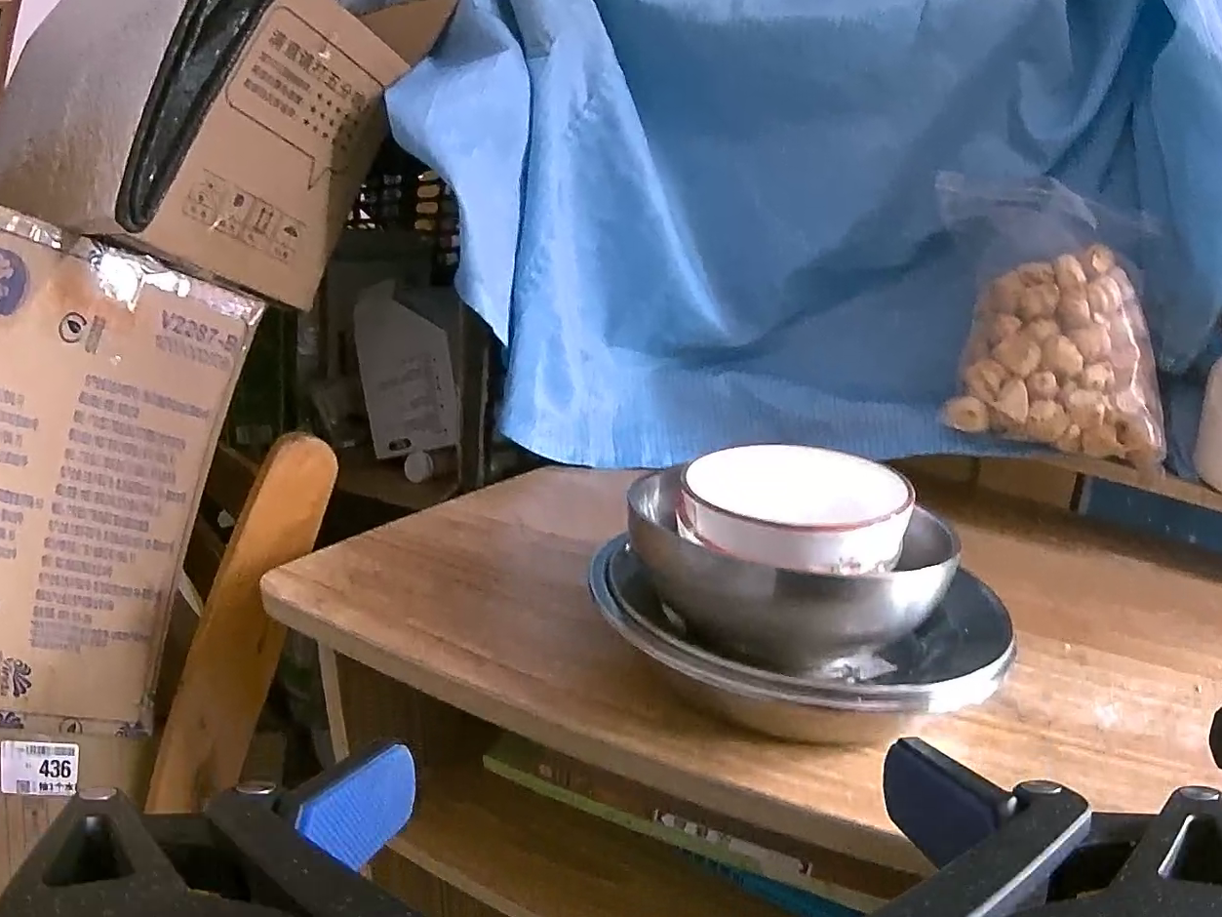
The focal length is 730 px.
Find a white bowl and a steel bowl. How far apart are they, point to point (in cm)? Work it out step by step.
White bowl: at (822, 510), depth: about 25.0 cm
Steel bowl: at (768, 617), depth: about 23.2 cm
Gap across the image: about 4.2 cm
Depth gap = 25.0 - 23.2 = 1.8 cm
Straight-line distance = sqrt(gap across the image^2 + depth gap^2) = sqrt(4.2^2 + 1.8^2) = 4.6 cm
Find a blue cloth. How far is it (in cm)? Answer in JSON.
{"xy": [691, 118], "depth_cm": 47.0}
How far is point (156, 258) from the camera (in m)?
0.313
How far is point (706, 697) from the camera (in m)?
0.226
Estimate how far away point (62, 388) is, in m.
0.287
